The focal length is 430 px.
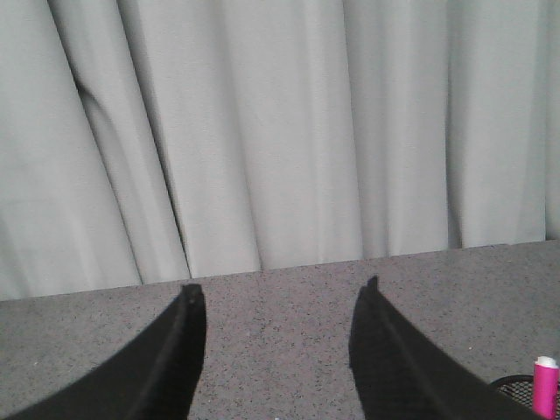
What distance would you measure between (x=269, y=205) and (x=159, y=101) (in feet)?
0.73

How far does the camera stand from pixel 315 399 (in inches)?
17.24

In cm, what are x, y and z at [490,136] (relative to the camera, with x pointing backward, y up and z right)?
(-60.6, 7.9, 29.2)

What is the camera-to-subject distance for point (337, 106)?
559 millimetres

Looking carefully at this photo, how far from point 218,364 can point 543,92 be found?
0.54 metres

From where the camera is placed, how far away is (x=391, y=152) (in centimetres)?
61.3

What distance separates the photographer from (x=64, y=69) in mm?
528

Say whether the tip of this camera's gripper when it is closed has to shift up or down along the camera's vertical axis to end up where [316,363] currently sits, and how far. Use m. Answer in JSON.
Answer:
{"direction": "down", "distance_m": 0.157}

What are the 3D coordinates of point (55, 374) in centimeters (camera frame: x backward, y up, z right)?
(-49.8, -20.7, -25.7)

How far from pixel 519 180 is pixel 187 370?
64.9cm

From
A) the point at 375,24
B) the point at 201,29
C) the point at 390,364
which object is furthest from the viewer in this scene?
the point at 375,24

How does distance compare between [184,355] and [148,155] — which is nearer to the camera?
[184,355]

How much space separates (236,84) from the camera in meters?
0.59

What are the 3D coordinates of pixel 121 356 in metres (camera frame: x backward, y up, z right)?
(-0.077, -0.029, -0.028)

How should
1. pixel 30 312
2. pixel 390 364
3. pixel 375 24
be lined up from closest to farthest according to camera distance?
pixel 390 364 → pixel 375 24 → pixel 30 312

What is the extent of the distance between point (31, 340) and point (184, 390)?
0.56m

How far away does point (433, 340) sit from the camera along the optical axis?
499 mm

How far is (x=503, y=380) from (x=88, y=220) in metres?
0.52

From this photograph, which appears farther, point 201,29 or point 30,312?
point 30,312

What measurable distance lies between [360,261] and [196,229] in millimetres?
251

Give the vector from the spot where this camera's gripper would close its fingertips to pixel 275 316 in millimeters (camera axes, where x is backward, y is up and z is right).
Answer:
(-441, -127, -7)

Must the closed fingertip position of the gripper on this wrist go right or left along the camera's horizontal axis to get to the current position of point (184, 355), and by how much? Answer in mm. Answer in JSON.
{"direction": "left", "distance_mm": 20}

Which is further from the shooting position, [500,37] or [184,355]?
[500,37]

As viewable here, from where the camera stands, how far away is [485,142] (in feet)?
2.00

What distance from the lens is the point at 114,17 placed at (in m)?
0.50

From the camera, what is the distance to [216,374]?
1.569 ft

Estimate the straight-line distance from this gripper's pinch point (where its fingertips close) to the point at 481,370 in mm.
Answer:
428
